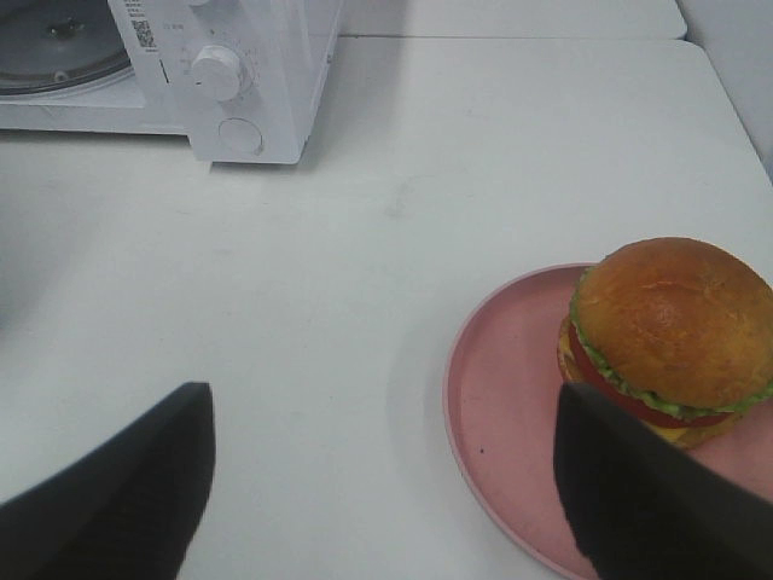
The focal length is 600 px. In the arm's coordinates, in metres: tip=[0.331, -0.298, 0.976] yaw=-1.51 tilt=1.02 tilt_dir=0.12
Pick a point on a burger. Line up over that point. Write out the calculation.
Burger: at (670, 340)
Where the gripper would land: below the picture
Gap right in the picture: about 0.132 m
Gap up in the picture: about 0.106 m
Picture right, in the arm's axes = (cos(yaw), sin(yaw)) = (cos(-1.51), sin(-1.51)) = (0.061, -0.998)
Picture up, in the arm's axes = (-sin(yaw), cos(yaw)) = (0.998, 0.061)
Move = gap right * picture right + gap up * picture up = 0.132 * (0.061, -0.998) + 0.106 * (0.998, 0.061) = (0.114, -0.125) m
Goal = tip + move = (0.331, -0.298) + (0.114, -0.125) = (0.445, -0.423) m
Length of the move = sqrt(0.114^2 + (-0.125)^2) = 0.169 m
Lined up before moving (within 0.02 m)? 0.169 >= 0.02, so no
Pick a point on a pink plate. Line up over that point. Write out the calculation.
Pink plate: at (507, 423)
Where the gripper would land: below the picture
Gap right in the picture: about 0.057 m
Gap up in the picture: about 0.102 m
Picture right, in the arm's axes = (cos(yaw), sin(yaw)) = (cos(-1.51), sin(-1.51)) = (0.061, -0.998)
Picture up, in the arm's axes = (-sin(yaw), cos(yaw)) = (0.998, 0.061)
Move = gap right * picture right + gap up * picture up = 0.057 * (0.061, -0.998) + 0.102 * (0.998, 0.061) = (0.105, -0.051) m
Goal = tip + move = (0.331, -0.298) + (0.105, -0.051) = (0.436, -0.349) m
Length of the move = sqrt(0.105^2 + (-0.051)^2) = 0.117 m
Lined up before moving (within 0.02 m)? 0.117 >= 0.02, so no
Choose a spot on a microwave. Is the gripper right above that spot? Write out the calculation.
Microwave: at (260, 73)
Where the gripper would land: below the picture
Gap right in the picture: about -0.105 m
Gap up in the picture: about 0.349 m
Picture right, in the arm's axes = (cos(yaw), sin(yaw)) = (cos(-1.51), sin(-1.51)) = (0.061, -0.998)
Picture up, in the arm's axes = (-sin(yaw), cos(yaw)) = (0.998, 0.061)
Move = gap right * picture right + gap up * picture up = -0.105 * (0.061, -0.998) + 0.349 * (0.998, 0.061) = (0.342, 0.126) m
Goal = tip + move = (0.331, -0.298) + (0.342, 0.126) = (0.673, -0.172) m
Length of the move = sqrt(0.342^2 + 0.126^2) = 0.364 m
Lined up (within 0.02 m)? 0.364 >= 0.02, so no
